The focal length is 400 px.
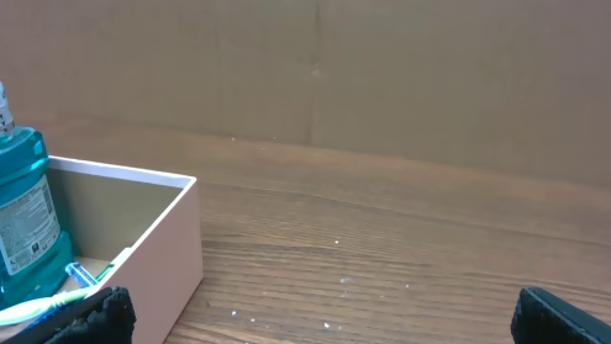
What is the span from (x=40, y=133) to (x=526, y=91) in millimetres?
566

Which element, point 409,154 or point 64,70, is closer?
point 409,154

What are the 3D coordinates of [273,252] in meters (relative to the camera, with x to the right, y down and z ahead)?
(-0.032, 0.080, 0.403)

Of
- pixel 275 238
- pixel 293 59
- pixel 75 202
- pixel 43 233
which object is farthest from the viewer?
pixel 293 59

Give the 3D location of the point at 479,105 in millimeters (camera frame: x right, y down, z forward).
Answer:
(250, -96, 564)

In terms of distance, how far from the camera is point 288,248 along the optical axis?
0.408m

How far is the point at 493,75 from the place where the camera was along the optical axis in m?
0.542

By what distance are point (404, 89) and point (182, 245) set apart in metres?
0.399

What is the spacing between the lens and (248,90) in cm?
62.3

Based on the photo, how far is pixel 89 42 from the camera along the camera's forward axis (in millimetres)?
633

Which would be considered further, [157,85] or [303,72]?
[157,85]

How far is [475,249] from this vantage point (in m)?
0.421

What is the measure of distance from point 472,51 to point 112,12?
527 millimetres

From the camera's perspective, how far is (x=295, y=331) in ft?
1.041

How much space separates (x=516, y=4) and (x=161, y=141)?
537 mm

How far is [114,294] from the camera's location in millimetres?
92

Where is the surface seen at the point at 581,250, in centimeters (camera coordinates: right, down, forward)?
(30.3, 8.6, 42.7)

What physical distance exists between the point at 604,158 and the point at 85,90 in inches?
32.11

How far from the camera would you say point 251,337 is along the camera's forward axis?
31.1 cm

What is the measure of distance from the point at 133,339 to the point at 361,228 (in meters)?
0.258

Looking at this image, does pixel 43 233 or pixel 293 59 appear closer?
pixel 43 233

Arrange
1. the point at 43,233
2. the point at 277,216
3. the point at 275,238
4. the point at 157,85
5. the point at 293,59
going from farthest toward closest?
the point at 157,85 > the point at 293,59 > the point at 277,216 > the point at 275,238 > the point at 43,233

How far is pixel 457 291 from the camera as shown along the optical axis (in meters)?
0.365
